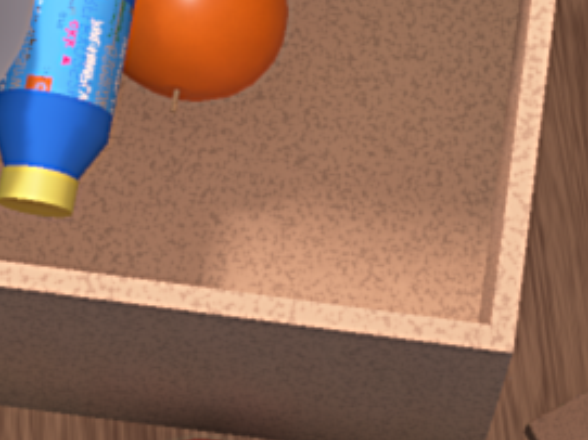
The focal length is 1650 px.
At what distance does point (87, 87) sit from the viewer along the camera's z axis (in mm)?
673

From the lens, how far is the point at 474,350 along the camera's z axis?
522 mm

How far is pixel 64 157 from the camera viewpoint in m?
0.671

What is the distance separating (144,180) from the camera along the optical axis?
30.42 inches
